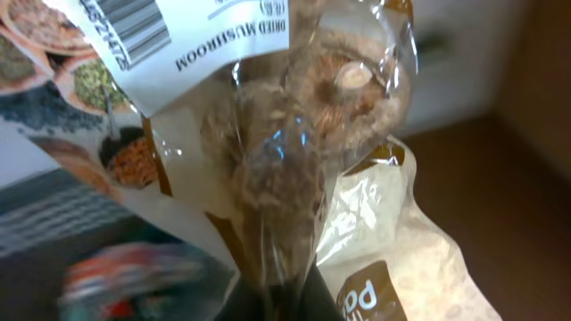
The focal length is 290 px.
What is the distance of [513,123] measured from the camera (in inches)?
24.27

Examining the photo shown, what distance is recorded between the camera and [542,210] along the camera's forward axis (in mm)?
500

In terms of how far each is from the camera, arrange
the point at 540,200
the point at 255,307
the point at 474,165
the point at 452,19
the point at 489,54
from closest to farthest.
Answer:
the point at 255,307 < the point at 452,19 < the point at 540,200 < the point at 489,54 < the point at 474,165

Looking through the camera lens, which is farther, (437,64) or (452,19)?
(437,64)

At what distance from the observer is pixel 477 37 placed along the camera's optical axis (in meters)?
0.515

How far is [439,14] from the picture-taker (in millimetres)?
470

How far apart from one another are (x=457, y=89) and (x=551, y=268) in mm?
357

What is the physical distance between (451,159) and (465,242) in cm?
18.6

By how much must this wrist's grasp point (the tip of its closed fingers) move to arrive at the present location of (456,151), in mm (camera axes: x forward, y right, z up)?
(525, 374, 53)

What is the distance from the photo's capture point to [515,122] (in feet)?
2.004

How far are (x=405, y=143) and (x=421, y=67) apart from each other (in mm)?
184

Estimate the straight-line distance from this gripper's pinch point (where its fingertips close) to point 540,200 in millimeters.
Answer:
623

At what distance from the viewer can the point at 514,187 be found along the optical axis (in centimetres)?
53.8

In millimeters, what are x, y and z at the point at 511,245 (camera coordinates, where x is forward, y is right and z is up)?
(478, 381, -144)

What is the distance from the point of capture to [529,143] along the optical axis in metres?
0.585

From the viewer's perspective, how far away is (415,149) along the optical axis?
25.51 inches

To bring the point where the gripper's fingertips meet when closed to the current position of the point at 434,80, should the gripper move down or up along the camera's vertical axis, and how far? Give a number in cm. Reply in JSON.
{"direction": "up", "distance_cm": 19.2}

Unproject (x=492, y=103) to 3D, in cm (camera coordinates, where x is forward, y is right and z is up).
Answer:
(65.1, 47.6, 12.6)

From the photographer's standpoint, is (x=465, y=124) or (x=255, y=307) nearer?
(x=255, y=307)

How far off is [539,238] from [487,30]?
36.6 centimetres

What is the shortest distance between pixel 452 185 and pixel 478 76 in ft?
0.758

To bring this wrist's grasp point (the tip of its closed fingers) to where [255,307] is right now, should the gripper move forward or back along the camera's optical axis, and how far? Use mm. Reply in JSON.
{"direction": "back", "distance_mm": 31}

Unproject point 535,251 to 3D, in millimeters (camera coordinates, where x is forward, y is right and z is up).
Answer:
(464, 409, -149)

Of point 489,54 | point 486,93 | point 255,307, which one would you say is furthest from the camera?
point 486,93

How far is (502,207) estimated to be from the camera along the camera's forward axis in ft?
1.709

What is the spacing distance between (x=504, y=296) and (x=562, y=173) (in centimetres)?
27.4
